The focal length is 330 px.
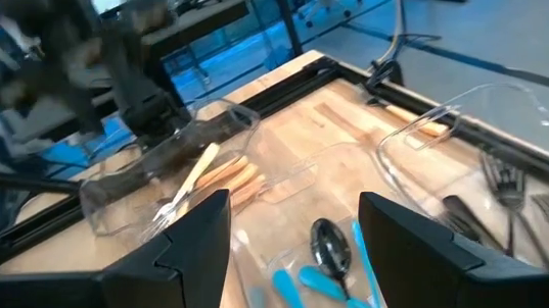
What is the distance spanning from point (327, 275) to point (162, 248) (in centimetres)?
32.0

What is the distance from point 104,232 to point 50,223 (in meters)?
0.137

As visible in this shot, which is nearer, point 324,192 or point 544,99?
point 324,192

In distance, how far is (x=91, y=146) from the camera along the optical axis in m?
2.348

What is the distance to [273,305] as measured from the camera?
0.359 meters

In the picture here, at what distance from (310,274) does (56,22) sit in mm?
354

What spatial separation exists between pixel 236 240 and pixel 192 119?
29.0 centimetres

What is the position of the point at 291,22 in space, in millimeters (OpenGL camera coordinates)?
(138, 1040, -2589)

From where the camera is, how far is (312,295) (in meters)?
0.354

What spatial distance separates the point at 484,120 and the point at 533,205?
13.7cm

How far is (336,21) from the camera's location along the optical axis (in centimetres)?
325.9

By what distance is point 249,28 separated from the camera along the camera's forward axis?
3476 mm

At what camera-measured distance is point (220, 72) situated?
319.3cm

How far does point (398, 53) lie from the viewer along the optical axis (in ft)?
8.032

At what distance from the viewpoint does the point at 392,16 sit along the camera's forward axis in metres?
2.948

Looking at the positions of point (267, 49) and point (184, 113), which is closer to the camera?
point (184, 113)

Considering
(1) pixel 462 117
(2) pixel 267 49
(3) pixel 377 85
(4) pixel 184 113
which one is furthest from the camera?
(2) pixel 267 49

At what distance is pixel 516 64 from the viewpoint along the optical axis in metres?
1.904

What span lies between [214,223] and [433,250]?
0.158 ft

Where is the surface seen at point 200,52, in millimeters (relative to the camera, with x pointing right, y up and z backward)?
(-776, 1075, -3456)

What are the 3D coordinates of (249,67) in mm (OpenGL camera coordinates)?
(-226, 801, -3044)

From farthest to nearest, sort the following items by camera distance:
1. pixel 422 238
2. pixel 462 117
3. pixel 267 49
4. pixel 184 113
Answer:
pixel 267 49
pixel 184 113
pixel 462 117
pixel 422 238

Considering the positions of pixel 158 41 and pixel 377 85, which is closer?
pixel 377 85
